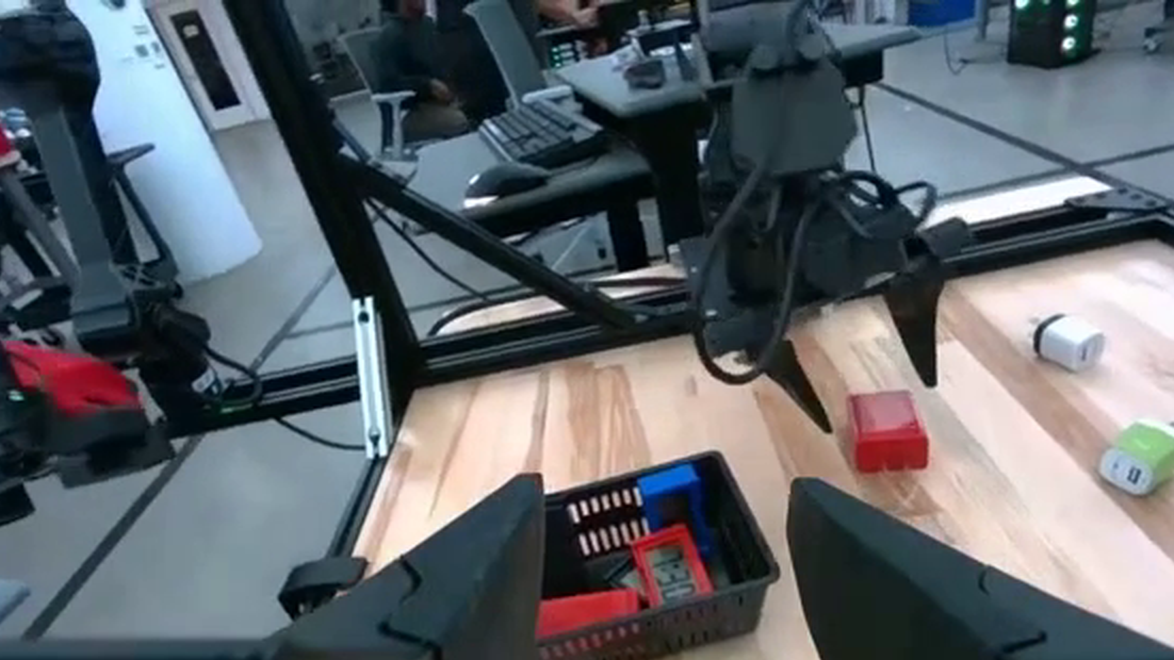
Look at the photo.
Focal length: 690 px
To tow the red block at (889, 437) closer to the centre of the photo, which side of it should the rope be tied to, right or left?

left

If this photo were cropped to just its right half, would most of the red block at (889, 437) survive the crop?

yes

